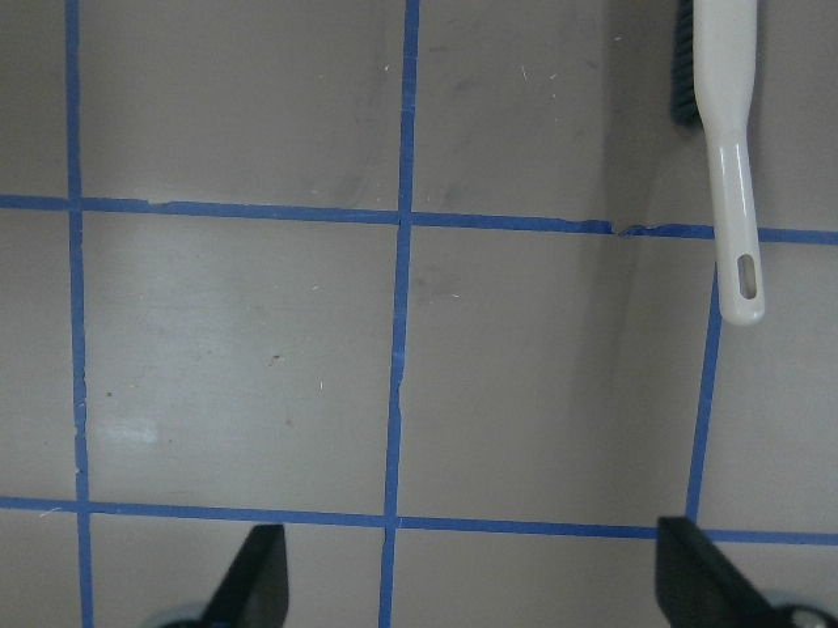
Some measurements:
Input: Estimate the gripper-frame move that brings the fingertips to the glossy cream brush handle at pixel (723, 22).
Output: 17.3 centimetres to the right, 21.6 centimetres up and 23.9 centimetres forward
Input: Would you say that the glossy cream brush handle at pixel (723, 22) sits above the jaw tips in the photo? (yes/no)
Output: yes
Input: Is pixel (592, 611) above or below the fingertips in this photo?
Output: below
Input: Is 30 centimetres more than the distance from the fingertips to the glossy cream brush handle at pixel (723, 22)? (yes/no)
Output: no
